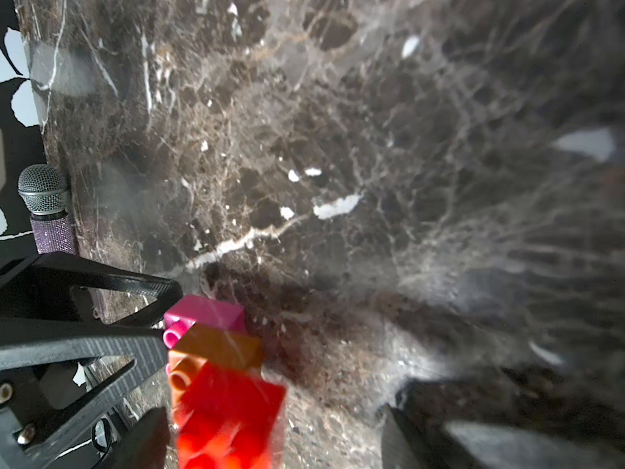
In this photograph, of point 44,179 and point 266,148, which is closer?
point 266,148

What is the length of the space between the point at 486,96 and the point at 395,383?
0.076 metres

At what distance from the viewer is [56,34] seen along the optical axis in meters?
0.292

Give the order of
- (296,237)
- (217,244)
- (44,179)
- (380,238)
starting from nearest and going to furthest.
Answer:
(380,238), (296,237), (217,244), (44,179)

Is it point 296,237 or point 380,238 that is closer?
point 380,238

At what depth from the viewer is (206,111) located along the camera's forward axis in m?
0.144

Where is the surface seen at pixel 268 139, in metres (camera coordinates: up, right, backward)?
(0.033, -0.017, -0.119)

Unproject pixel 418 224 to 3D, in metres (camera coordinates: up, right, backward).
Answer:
(0.002, 0.027, -0.089)

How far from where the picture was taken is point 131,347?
0.423 feet

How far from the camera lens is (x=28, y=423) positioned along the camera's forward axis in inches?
4.67

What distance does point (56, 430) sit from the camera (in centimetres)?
12.4

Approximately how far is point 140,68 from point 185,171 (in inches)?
2.75

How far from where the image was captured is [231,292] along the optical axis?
6.17 inches

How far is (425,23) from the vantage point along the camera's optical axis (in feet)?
0.258

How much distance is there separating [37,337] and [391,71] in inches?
5.96

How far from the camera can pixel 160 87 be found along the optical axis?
6.61 inches

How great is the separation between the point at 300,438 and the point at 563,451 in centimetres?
9.6
